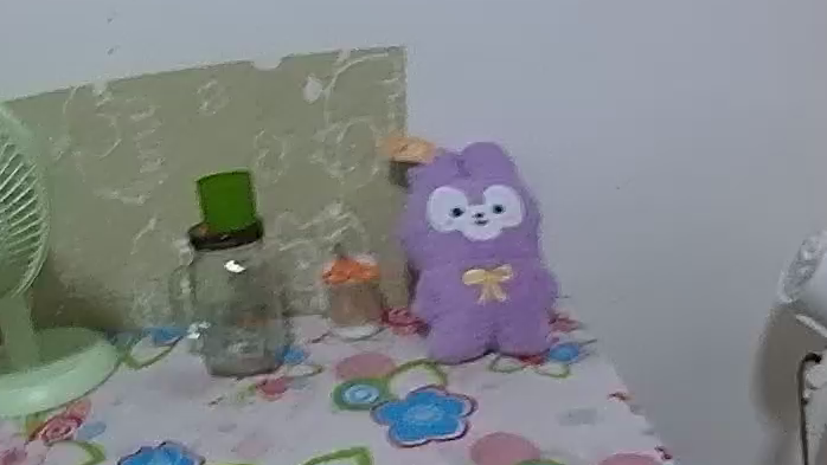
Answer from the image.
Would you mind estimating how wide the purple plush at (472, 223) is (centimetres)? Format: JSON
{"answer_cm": 12.0}
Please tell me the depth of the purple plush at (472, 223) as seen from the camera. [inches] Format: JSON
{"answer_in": 26.2}
